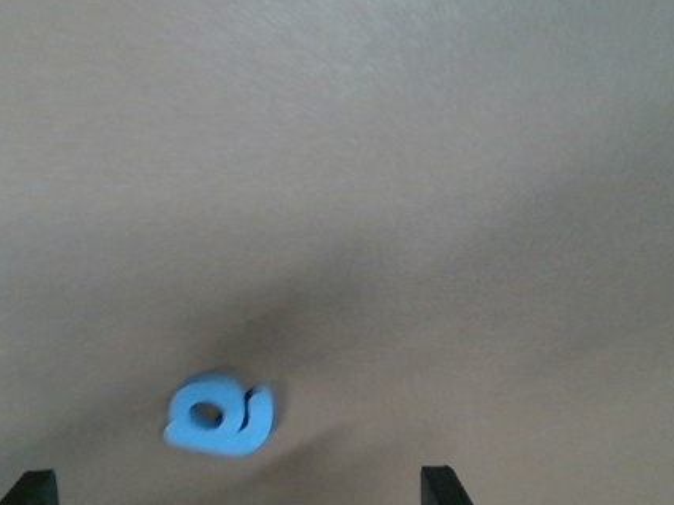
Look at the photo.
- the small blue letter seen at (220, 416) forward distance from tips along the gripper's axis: 1.7 inches.
